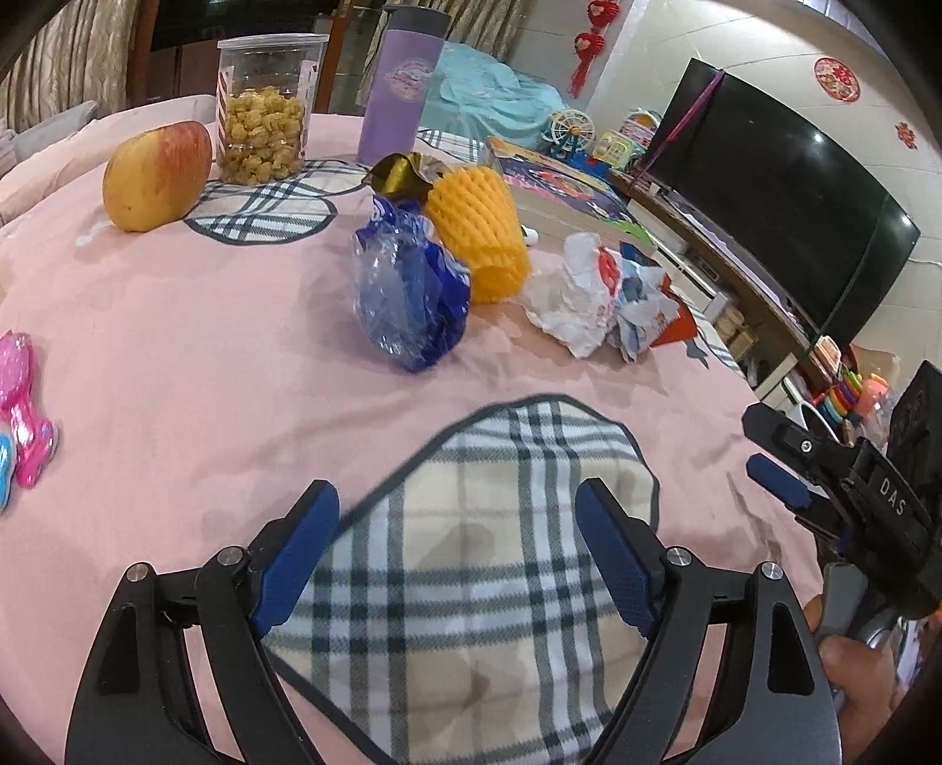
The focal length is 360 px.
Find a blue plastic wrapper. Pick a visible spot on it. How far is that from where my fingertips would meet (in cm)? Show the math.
Where the fingertips would meet: pixel (453, 482), depth ≈ 13.1 cm
Blue plastic wrapper: pixel (413, 290), depth ≈ 14.5 cm
Forward = object depth − fingertip depth = 14.5 − 13.1 = 1.4 cm
Right of the fingertips ≈ -1.6 cm
Down from the fingertips ≈ -7.5 cm
Distance = √(forward² + right² + down²) = √(1.4² + (-1.6)² + (-7.5)²) = 7.8 cm
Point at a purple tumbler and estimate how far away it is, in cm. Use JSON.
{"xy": [397, 99], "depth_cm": 27.7}
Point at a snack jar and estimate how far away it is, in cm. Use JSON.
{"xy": [259, 112], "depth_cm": 20.9}
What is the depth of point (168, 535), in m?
0.089
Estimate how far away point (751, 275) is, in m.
0.977
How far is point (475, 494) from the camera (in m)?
0.139
